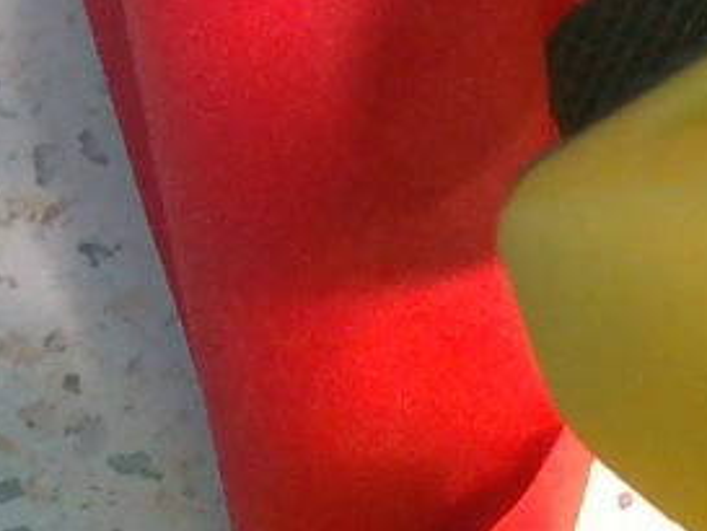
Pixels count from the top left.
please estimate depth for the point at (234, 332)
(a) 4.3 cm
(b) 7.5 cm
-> (b) 7.5 cm
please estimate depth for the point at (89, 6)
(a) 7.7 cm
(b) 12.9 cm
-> (a) 7.7 cm
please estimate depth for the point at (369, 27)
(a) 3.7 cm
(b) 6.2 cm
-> (b) 6.2 cm
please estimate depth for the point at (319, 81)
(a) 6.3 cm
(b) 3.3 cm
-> (a) 6.3 cm
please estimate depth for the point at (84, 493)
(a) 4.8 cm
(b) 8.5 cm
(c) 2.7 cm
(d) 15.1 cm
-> (b) 8.5 cm
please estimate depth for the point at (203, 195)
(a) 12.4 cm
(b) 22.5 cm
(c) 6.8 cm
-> (c) 6.8 cm
